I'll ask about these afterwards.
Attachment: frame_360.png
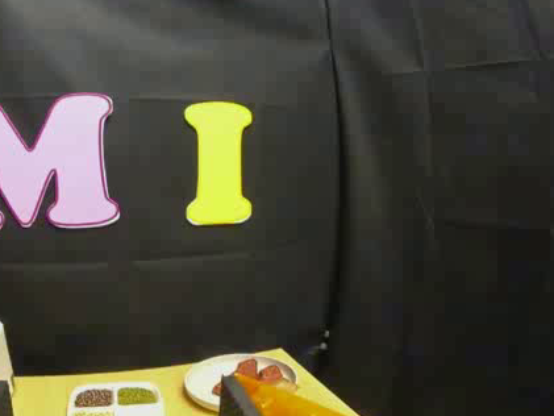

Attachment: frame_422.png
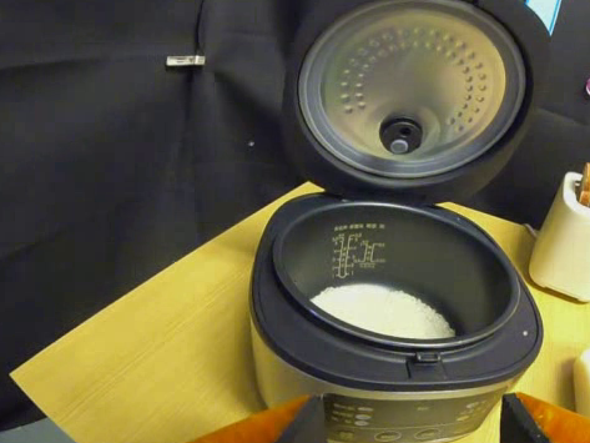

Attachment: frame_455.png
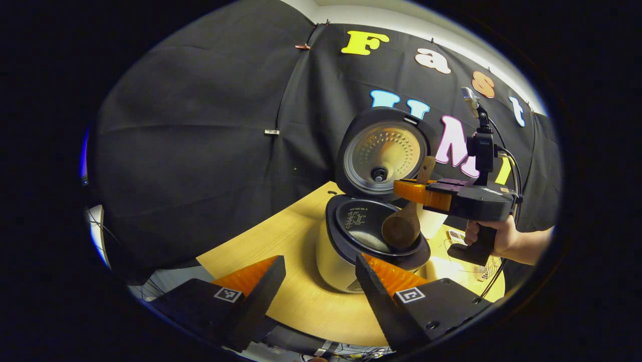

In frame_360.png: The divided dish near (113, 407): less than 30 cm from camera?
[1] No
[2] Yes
[1]
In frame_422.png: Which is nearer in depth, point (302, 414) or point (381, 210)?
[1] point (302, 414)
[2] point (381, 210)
[1]
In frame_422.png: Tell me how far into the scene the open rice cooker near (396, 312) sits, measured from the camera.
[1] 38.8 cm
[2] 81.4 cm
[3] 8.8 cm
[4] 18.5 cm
[1]
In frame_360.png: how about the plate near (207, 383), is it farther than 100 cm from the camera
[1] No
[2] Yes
[1]
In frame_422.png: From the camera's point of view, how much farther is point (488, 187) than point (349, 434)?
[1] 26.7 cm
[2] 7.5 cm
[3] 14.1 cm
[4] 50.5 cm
[4]
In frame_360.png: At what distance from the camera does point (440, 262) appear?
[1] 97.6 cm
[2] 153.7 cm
[1]
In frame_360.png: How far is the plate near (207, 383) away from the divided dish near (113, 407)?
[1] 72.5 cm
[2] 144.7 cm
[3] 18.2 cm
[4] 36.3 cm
[3]
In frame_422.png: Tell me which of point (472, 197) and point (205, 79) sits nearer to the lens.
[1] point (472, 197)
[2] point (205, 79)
[1]
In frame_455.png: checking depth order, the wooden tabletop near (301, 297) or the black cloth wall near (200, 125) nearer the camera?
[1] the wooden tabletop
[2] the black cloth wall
[1]
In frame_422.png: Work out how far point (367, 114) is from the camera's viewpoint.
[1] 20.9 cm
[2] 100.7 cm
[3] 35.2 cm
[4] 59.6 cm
[3]
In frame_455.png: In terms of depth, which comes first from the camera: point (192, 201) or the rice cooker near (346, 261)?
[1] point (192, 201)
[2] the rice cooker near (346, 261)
[2]
